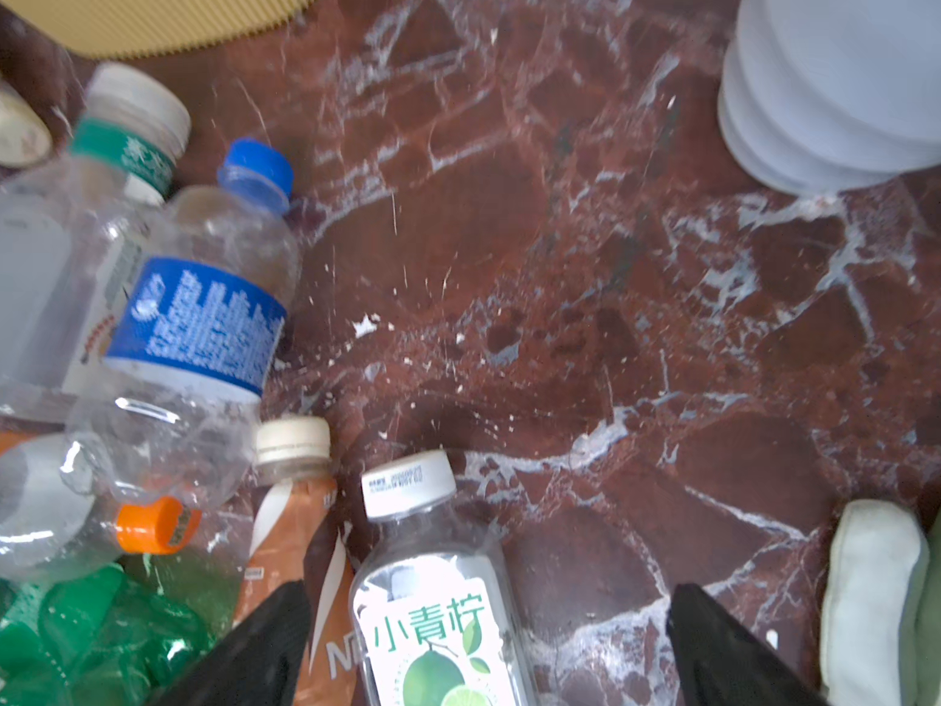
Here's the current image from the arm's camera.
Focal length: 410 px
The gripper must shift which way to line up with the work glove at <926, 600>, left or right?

Right

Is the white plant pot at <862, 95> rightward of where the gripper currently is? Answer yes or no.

Yes

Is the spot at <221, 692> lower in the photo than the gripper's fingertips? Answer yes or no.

Yes

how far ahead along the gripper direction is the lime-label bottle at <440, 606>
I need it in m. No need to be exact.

Approx. 0.05 m

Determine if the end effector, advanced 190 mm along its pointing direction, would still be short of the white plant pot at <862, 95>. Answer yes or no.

No

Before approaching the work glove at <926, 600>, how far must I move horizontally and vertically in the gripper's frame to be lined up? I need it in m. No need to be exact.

0.19 m right / 0.07 m down

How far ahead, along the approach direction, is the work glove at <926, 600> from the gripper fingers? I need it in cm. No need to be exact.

Approx. 5 cm

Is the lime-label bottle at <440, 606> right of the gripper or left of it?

Left

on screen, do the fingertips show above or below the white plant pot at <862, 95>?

Below

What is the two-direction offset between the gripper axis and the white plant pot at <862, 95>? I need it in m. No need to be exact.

0.12 m right / 0.10 m up

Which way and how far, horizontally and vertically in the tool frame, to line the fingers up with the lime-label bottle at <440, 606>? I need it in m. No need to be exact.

0.02 m left / 0.07 m down

